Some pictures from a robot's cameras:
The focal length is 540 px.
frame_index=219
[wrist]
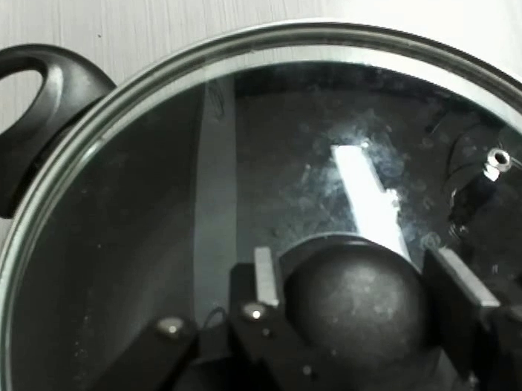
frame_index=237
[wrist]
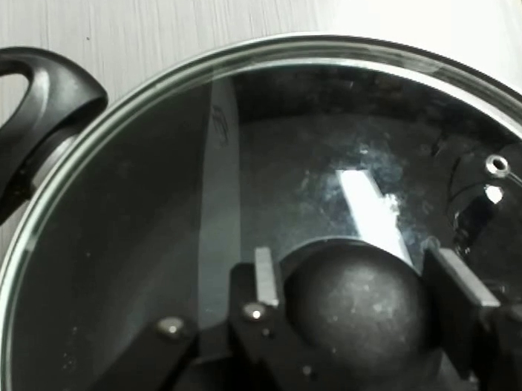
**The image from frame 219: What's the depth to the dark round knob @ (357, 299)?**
15.7 centimetres from the camera.

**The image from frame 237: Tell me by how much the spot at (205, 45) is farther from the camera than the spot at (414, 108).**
Roughly 13.7 centimetres farther from the camera.

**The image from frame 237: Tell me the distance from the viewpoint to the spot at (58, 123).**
The depth is 24.2 centimetres.

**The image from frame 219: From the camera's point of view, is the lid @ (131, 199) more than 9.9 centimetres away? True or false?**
True.

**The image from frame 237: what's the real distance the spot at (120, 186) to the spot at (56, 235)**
3.2 centimetres or so.

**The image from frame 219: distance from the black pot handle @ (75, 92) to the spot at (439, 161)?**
Straight line: 16.5 centimetres.

